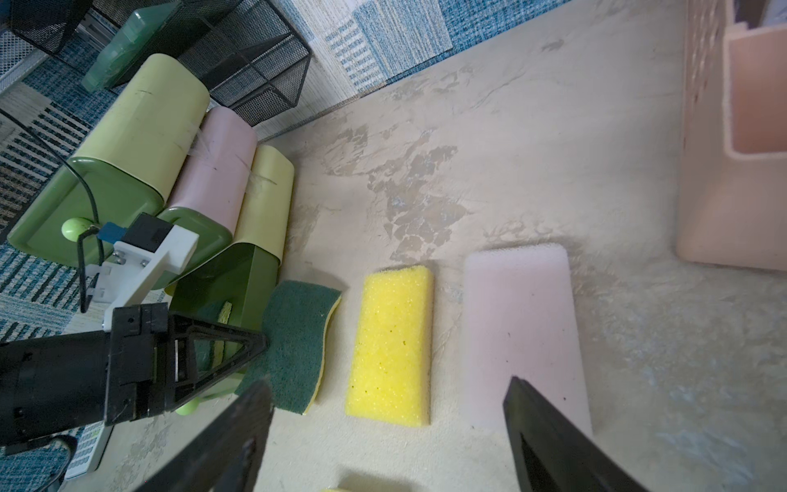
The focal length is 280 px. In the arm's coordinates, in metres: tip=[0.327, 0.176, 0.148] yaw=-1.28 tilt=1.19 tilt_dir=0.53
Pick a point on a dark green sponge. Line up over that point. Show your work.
Dark green sponge: at (301, 304)
Going straight down, the gripper lands at: (489, 438)
Error right in the picture ≈ -0.173 m
Error up in the picture ≈ 0.120 m
Picture right, in the arm's axes = (cos(yaw), sin(yaw)) = (cos(-1.28), sin(-1.28)) = (0.287, -0.958)
Picture up, in the arm's axes = (-sin(yaw), cos(yaw)) = (0.958, 0.287)
Move = error right × picture right + error up × picture up = -0.173 × (0.287, -0.958) + 0.120 × (0.958, 0.287) = (0.065, 0.200) m
Target = tip + move = (0.327, 0.176) + (0.065, 0.200) = (0.392, 0.376) m
Length of the move = √(0.065² + 0.200²) = 0.210 m
Lined up before the move (within 0.02 m)? 0.210 ≥ 0.02, so no
